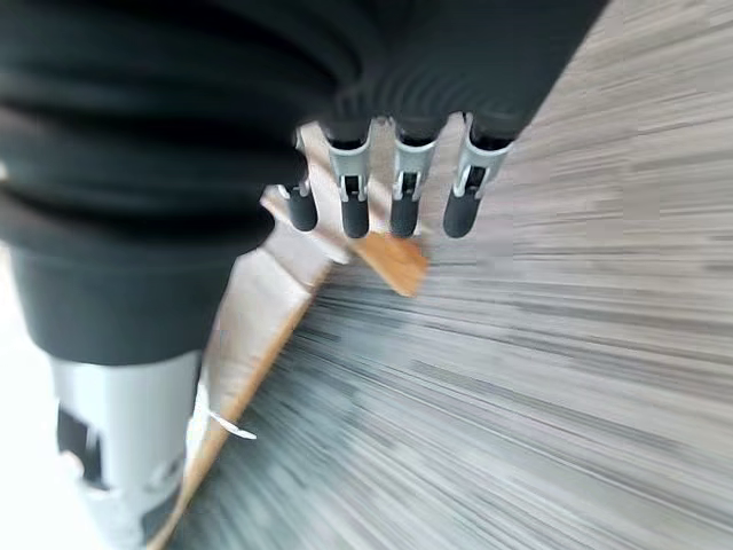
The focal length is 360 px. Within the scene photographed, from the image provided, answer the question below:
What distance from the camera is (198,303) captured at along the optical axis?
6.4 centimetres

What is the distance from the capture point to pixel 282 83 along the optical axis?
5.6 cm

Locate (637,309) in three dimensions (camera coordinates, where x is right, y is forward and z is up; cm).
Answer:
(47.7, 60.1, -2.9)

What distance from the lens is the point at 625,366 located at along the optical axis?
567 mm

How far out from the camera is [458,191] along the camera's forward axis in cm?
14.4

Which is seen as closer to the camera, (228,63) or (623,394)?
(228,63)

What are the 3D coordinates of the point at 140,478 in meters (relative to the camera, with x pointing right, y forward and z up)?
(-0.040, 0.069, -0.035)

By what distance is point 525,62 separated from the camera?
0.068 metres

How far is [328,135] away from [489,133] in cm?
5.5

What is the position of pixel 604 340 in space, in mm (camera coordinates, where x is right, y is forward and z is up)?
(426, 607, -81)

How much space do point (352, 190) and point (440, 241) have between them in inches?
35.34

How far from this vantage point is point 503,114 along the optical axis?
0.080 metres

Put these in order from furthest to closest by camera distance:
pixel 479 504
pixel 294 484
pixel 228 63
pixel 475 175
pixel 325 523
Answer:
pixel 294 484 → pixel 325 523 → pixel 479 504 → pixel 475 175 → pixel 228 63

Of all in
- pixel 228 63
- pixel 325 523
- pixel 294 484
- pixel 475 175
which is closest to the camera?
pixel 228 63

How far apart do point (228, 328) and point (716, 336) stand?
2.571ft

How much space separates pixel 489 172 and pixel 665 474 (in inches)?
22.35

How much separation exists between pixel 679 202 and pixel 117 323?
88.6cm

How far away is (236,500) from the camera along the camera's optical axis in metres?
0.967

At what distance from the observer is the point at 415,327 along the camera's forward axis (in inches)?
35.12

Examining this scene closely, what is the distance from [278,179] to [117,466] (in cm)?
6.0

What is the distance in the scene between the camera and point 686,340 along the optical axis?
1.752ft

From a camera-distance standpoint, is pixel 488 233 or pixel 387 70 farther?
pixel 488 233
